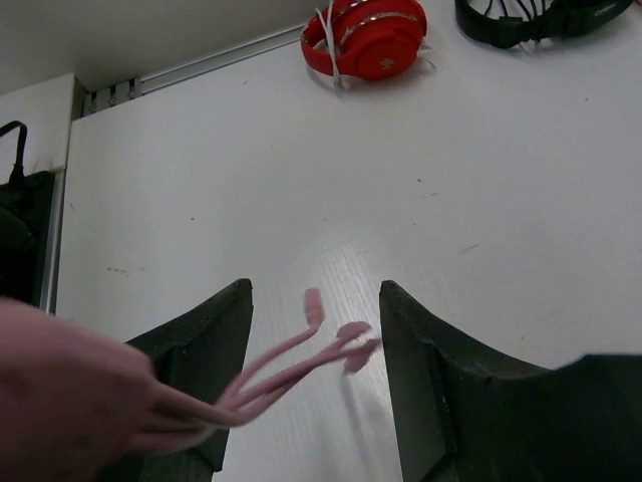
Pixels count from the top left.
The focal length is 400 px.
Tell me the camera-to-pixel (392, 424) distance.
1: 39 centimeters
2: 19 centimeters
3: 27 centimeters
3
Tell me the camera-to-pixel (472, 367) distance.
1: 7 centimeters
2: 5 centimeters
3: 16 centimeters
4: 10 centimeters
1
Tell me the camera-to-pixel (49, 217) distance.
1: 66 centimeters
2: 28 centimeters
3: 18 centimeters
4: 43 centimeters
4
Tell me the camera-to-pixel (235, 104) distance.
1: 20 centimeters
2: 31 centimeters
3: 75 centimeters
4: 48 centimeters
4
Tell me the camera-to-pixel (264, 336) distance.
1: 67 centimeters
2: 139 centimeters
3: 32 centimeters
3
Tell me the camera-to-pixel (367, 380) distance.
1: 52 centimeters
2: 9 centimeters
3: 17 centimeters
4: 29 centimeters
4
